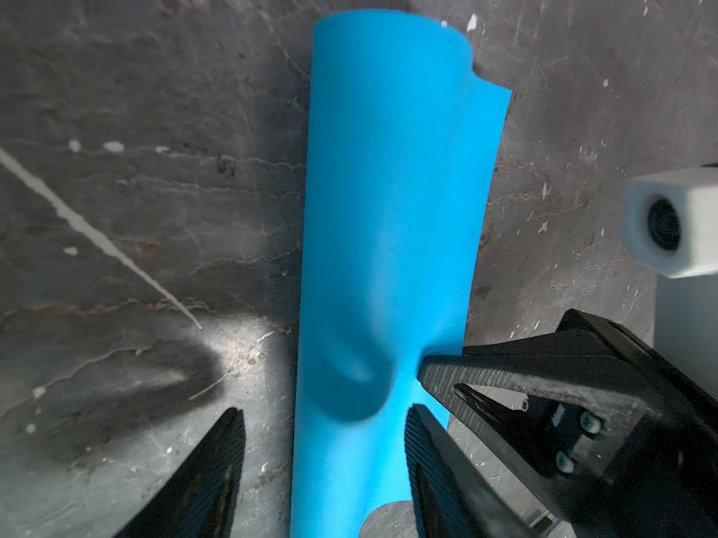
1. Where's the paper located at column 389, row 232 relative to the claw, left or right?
right
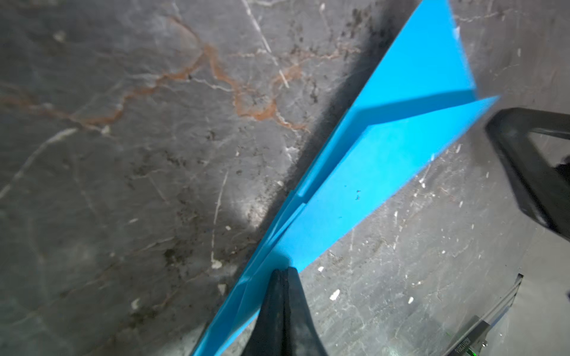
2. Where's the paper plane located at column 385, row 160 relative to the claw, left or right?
right
